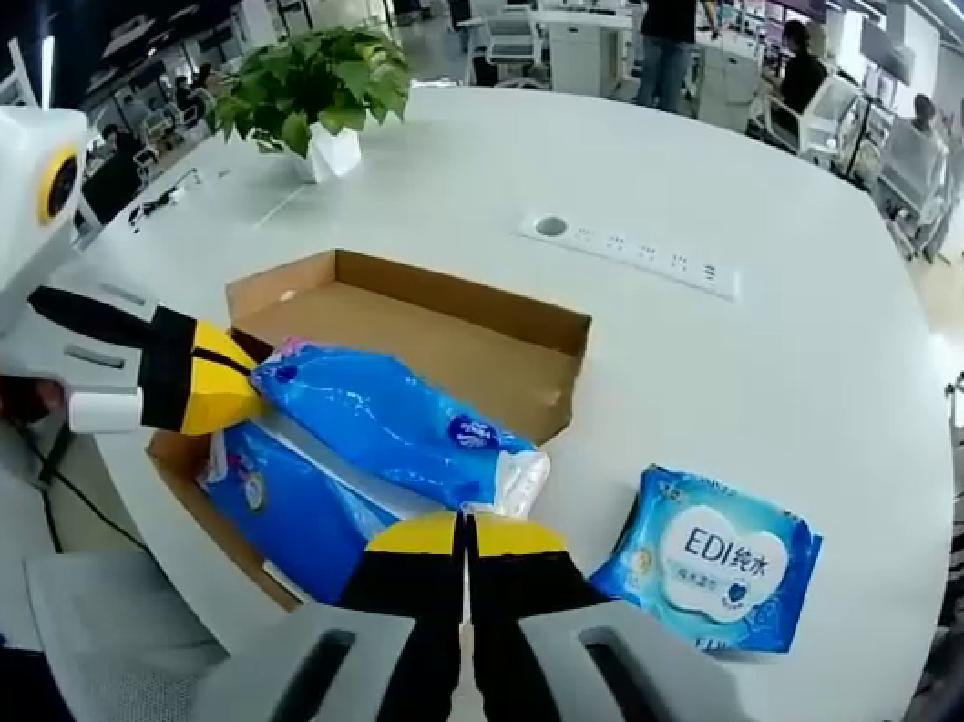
Q: Does the blue wipes pack @ x=405, y=433 fit in 8 cm of space side to side?
1. Yes
2. No
A: 1
